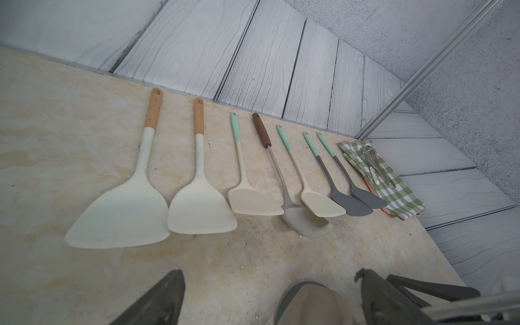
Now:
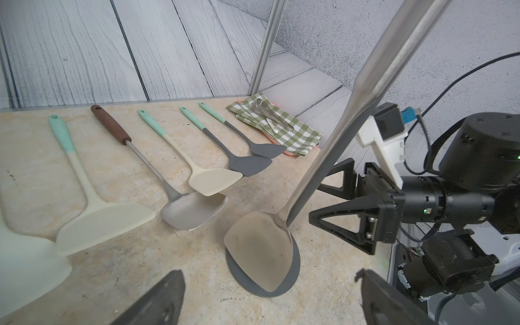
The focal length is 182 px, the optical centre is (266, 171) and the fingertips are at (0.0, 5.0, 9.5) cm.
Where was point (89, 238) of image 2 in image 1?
[245, 207]
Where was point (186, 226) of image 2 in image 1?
[297, 232]
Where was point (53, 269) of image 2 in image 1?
[228, 217]
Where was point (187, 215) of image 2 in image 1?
[299, 224]
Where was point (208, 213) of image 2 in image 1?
[312, 229]
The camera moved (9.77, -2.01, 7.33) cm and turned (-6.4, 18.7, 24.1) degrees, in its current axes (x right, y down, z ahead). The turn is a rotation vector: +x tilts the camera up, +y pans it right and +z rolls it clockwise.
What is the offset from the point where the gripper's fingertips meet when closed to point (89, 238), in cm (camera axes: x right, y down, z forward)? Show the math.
Same point in image 1: (245, 207)
Lens distortion: small
With the camera's turn undone = (245, 207) rotated by (6.4, -18.7, -24.1) degrees = (197, 207)
Disparity in x = 197 - 89 = 108 px
Pixels from centre = 197 - 266 = -69 px
Depth = (focal length · move right - pixels from centre · move ahead) / disparity = (182 · 9.77 - (-69) · 7.33) / 108 = (1778.14 - (-505.77)) / 108 = 2283.91 / 108 = 21.1 cm
Right of the camera ≈ -20.6 cm
Down from the camera ≈ 7.3 cm
From the fingertips = (right, down, depth) - fingertips = (-20.6, 7.3, 21.1) - (0.0, 5.0, 9.5) = (-20.6, 2.3, 11.6) cm
Between the fingers? no
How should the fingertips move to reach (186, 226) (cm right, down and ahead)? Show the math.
Same point in image 1: (297, 232)
Lens distortion: small
With the camera's turn undone = (297, 232) rotated by (6.4, -18.7, -24.1) degrees = (256, 205)
Disparity in x = 256 - 186 = 70 px
Pixels from centre = 256 - 266 = -10 px
Depth = (focal length · move right - pixels from centre · move ahead) / disparity = (182 · 9.77 - (-10) · 7.33) / 70 = (1778.14 - (-73.3)) / 70 = 1851.44 / 70 = 26.4 cm
Right of the camera ≈ -11.6 cm
Down from the camera ≈ 7.4 cm
From the fingertips = (right, down, depth) - fingertips = (-11.6, 7.4, 26.4) - (0.0, 5.0, 9.5) = (-11.6, 2.4, 16.9) cm
Between the fingers? no
